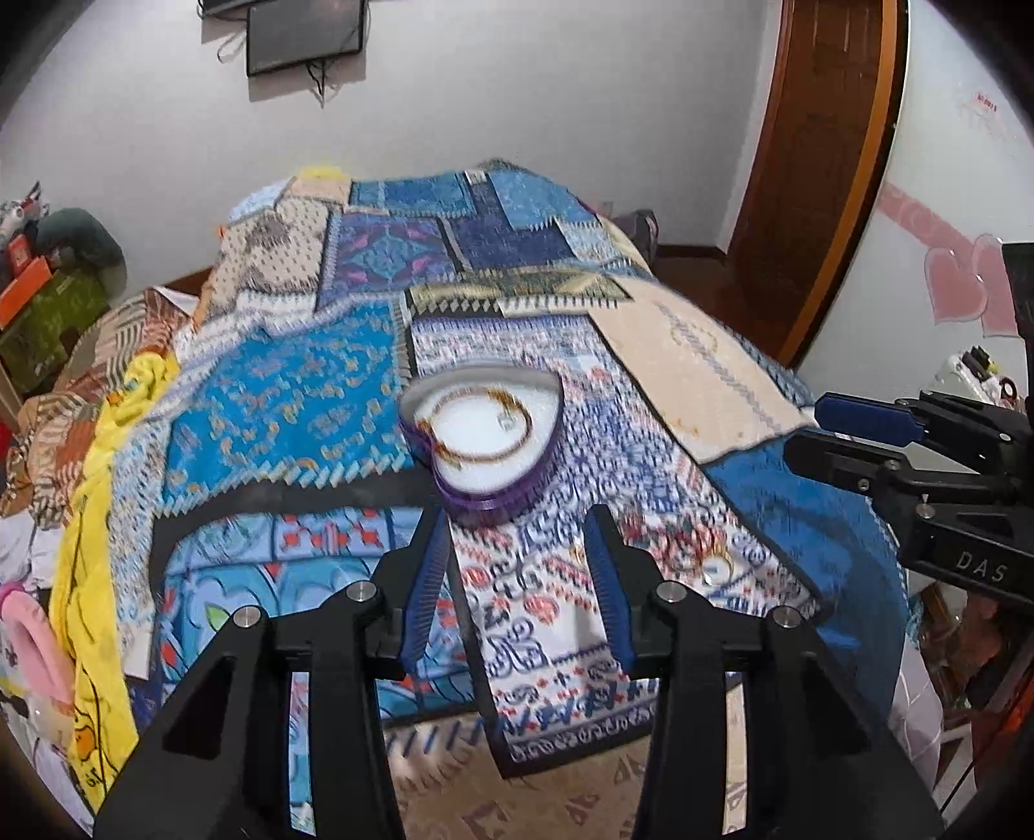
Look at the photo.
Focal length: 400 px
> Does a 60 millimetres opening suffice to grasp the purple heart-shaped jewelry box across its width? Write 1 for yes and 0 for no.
0
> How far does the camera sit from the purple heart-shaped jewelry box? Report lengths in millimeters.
198 millimetres
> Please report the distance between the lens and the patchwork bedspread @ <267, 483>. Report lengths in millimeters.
204 millimetres
